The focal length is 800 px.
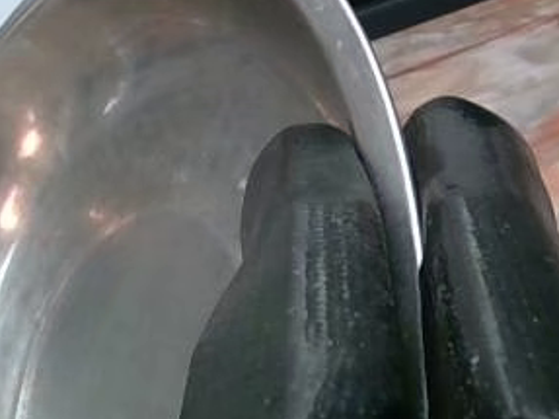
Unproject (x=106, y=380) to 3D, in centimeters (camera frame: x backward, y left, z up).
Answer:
(-17.9, 3.7, -3.7)

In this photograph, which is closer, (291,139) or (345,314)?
(345,314)

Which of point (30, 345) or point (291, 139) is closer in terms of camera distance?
point (291, 139)

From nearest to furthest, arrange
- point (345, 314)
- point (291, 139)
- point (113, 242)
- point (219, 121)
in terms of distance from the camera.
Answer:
1. point (345, 314)
2. point (291, 139)
3. point (219, 121)
4. point (113, 242)

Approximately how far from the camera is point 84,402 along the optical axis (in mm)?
184

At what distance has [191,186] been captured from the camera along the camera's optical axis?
166 millimetres

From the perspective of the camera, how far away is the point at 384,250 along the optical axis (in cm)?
7.2

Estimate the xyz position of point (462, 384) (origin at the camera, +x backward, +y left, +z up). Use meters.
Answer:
(-0.062, -0.014, -0.013)

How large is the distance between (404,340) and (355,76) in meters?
0.032

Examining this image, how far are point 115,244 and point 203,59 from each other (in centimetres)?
5.3

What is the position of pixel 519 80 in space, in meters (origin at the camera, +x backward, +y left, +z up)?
(-0.567, -0.178, 0.095)

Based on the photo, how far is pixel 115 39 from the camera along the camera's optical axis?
0.178 m

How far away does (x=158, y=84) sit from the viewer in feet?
0.565

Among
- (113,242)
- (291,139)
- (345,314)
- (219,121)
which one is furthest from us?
(113,242)

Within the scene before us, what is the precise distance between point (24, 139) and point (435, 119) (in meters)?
0.146

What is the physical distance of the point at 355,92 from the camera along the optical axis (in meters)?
0.089

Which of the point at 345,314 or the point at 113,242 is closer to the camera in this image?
the point at 345,314

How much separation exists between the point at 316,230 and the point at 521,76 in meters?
0.543

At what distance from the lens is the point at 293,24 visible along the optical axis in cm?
11.5

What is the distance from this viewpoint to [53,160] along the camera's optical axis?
20.3 cm

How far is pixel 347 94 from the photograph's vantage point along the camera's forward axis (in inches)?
3.54

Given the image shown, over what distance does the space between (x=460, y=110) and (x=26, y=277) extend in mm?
152

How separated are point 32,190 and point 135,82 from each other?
48 mm
